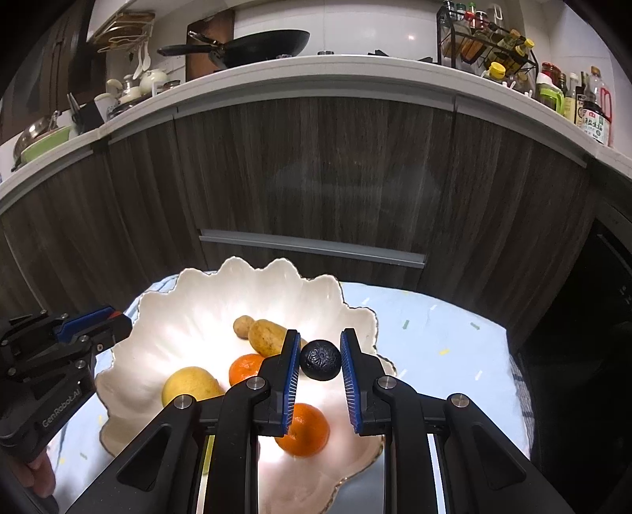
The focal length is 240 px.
What depth does the camera see the point at (453, 187) at? No need to be exact. about 39 centimetres
Find the distance between the point at (354, 178) and the camera. No need to be exact. about 44 centimetres
Give me the range from the camera to the point at (467, 403). No need to be exact. about 6 centimetres
quick q: the point at (252, 367) under 15 centimetres from the cam? (Y/N) N
Which one is less deep in the scene, the point at (424, 299) or the point at (192, 360)? the point at (192, 360)
Estimate the distance from the camera to the point at (272, 265). No need to be exact. about 28 centimetres
